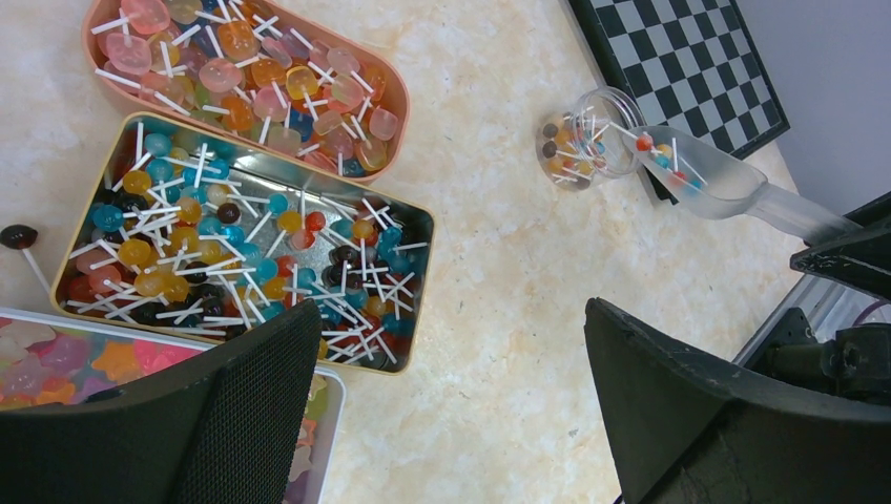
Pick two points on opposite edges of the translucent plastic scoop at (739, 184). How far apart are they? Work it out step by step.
True size ≈ 4.7 cm
Endpoints: (723, 218), (749, 165)
Size in the image = √((749 − 723)² + (218 − 165)²) = 59 px
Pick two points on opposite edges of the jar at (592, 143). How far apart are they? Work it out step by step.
True size ≈ 8.4 cm
Endpoints: (578, 99), (605, 181)
Size in the image = √((605 − 578)² + (181 − 99)²) = 86 px
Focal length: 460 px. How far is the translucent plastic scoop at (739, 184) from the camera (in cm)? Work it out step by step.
Depth = focal length × true size / size in the image = 460 × 4.7 / 59 = 36.6 cm
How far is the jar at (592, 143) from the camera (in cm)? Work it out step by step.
Depth = focal length × true size / size in the image = 460 × 8.4 / 86 = 44.9 cm
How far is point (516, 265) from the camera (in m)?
0.406
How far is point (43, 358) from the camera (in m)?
0.230
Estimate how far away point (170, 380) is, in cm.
8.2
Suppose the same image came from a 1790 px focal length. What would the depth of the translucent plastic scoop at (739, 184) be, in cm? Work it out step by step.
Depth = focal length × true size / size in the image = 1790 × 4.7 / 59 = 142.6 cm
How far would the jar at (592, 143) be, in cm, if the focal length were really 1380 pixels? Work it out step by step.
Depth = focal length × true size / size in the image = 1380 × 8.4 / 86 = 134.8 cm
